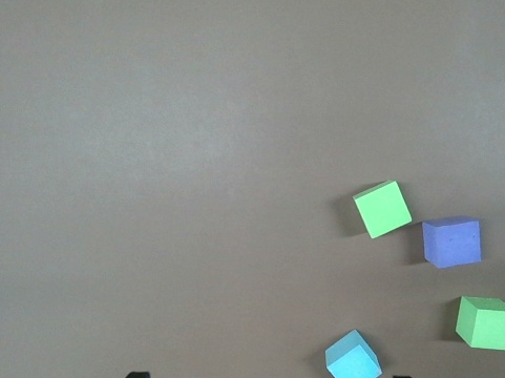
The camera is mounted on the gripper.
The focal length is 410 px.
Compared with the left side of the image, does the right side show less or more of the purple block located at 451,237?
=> More.
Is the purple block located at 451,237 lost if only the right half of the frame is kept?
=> No.
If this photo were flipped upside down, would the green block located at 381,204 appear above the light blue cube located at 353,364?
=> No.
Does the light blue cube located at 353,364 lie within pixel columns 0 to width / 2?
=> No.
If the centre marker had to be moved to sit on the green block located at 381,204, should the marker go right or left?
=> Right.
